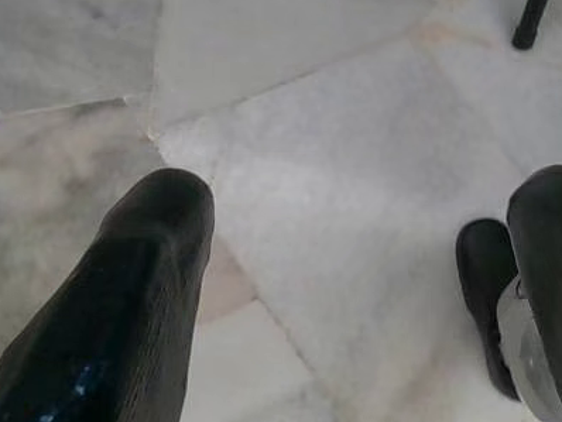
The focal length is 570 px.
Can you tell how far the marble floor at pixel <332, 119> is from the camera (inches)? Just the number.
23.4

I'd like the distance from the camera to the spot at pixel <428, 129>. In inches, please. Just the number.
22.9

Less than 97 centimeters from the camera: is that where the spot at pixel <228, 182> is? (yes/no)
Yes

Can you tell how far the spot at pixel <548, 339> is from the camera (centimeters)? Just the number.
8.8

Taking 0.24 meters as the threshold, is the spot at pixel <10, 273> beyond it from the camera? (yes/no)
Yes

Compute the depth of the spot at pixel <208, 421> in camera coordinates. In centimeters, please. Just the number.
59.3

